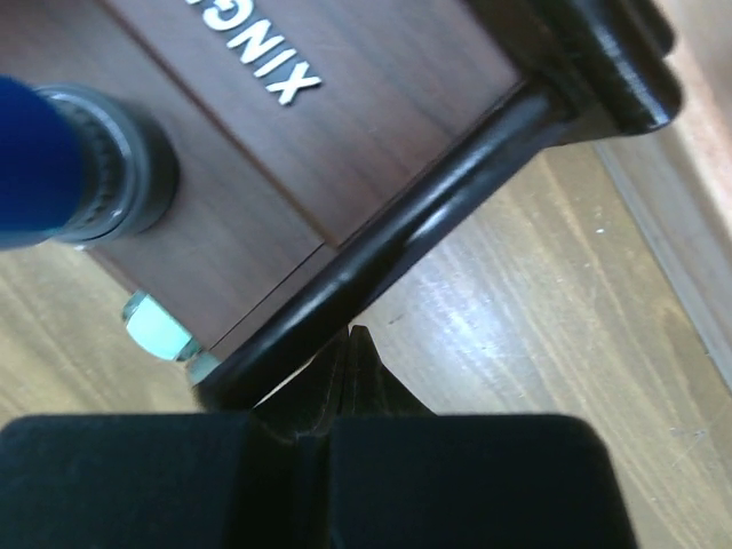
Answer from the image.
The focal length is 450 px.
the depth at the surface at <247, 157>? Answer in a sentence. The image puts the surface at <247, 157> at a depth of 0.102 m.
the depth at the surface at <216, 205>? Answer in a sentence. The image puts the surface at <216, 205> at a depth of 0.107 m.
the depth at the surface at <677, 435>? Answer in a sentence. The image puts the surface at <677, 435> at a depth of 0.230 m.
